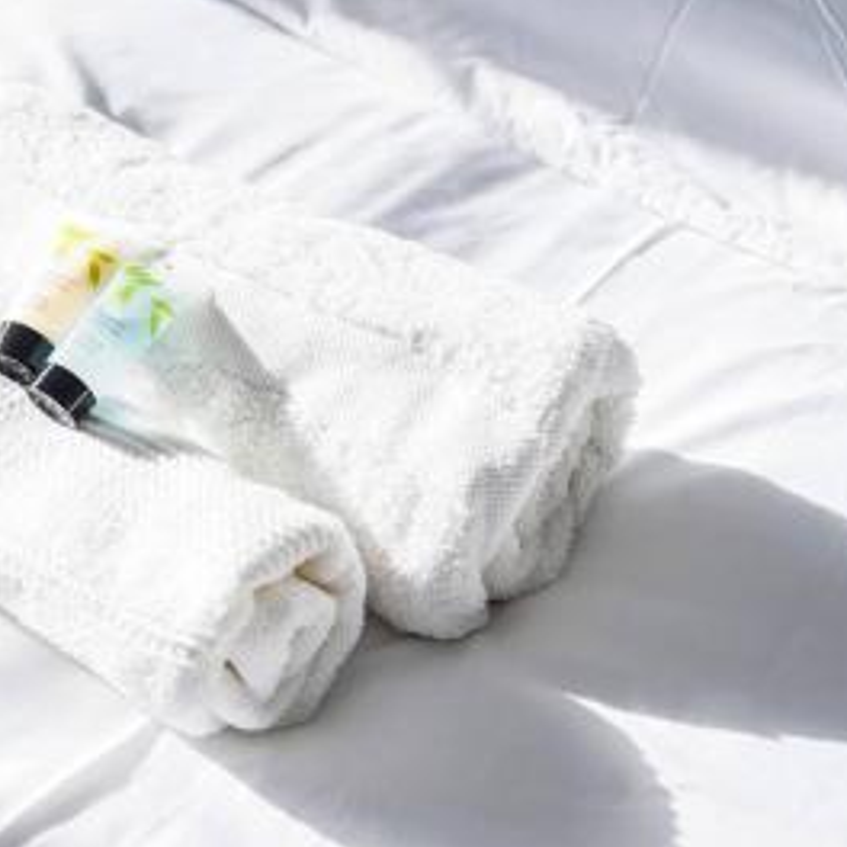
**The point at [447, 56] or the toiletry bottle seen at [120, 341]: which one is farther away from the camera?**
The point at [447, 56].

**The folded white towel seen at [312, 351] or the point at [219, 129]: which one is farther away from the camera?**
The point at [219, 129].

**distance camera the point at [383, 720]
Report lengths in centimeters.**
96.1 centimeters.

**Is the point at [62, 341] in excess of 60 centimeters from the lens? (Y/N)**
Y.

